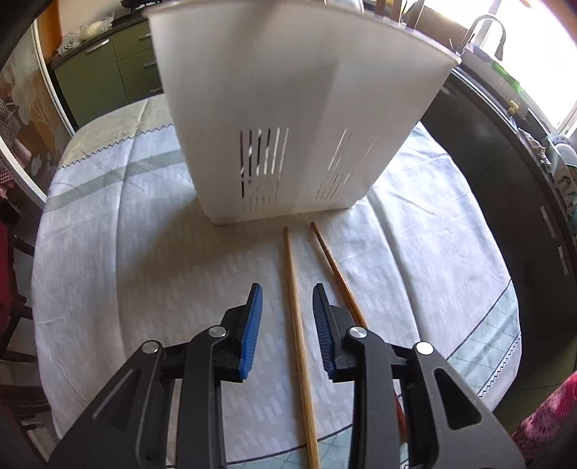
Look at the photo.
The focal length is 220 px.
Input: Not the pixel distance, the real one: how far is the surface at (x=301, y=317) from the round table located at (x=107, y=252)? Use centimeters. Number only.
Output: 17.4
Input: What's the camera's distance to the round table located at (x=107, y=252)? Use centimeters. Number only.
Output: 14.9
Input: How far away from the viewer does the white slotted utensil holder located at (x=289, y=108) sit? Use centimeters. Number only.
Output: 8.4
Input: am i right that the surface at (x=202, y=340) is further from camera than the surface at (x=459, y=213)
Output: No.
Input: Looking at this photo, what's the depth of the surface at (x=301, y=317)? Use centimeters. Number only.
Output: 15.3
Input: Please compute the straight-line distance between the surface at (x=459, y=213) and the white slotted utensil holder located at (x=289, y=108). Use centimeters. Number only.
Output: 26.8
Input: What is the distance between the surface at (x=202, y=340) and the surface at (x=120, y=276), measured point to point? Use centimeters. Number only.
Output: 12.7
